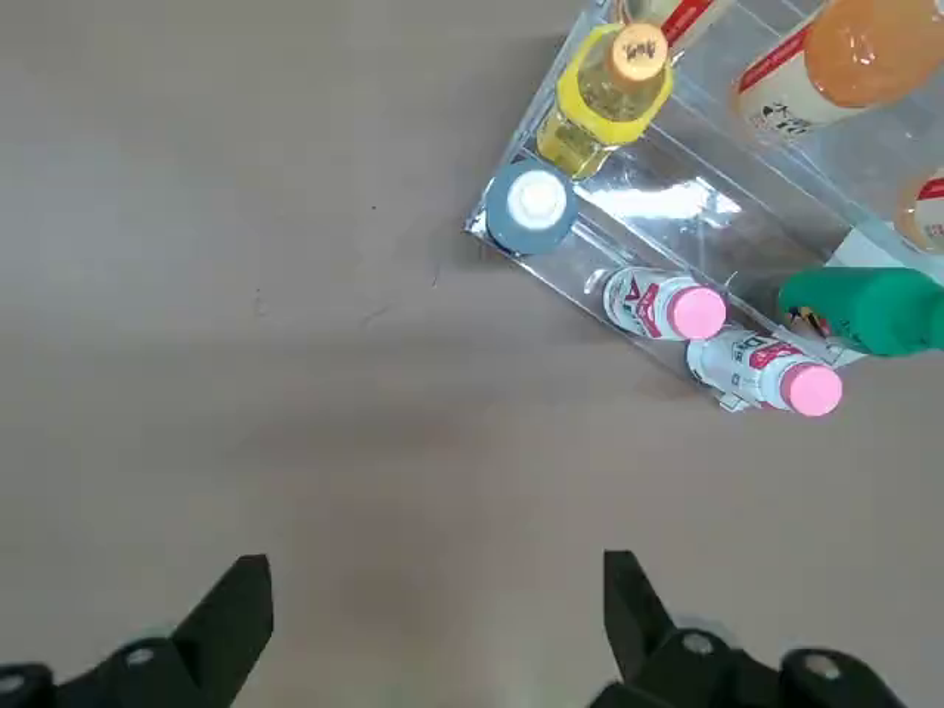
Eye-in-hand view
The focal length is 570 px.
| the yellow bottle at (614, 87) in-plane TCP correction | 0.08m right and 0.18m up. |
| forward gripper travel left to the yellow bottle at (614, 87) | 0.18m. |
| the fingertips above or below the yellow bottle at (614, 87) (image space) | Below. |
